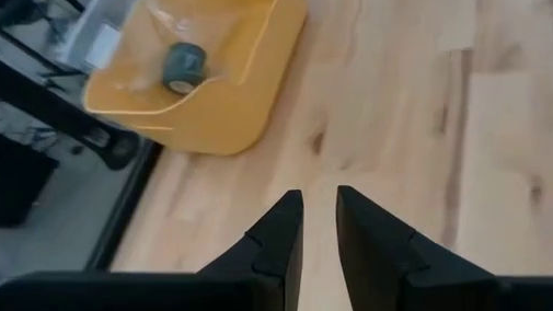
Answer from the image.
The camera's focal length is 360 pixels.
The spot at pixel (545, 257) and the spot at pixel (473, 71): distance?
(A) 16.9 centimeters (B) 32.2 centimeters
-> (A) 16.9 centimeters
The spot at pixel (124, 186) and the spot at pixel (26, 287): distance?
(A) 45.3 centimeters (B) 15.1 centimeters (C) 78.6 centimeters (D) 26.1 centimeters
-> (A) 45.3 centimeters
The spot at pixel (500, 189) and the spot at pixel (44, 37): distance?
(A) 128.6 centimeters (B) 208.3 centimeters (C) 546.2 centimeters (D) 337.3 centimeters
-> (D) 337.3 centimeters
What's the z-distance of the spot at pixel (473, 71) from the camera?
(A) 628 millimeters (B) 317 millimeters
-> (B) 317 millimeters
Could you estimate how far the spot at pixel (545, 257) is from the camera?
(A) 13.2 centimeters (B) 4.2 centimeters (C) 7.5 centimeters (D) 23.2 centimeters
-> (D) 23.2 centimeters
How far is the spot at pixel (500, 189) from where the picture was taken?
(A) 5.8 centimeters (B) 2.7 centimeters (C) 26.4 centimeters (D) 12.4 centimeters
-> (C) 26.4 centimeters
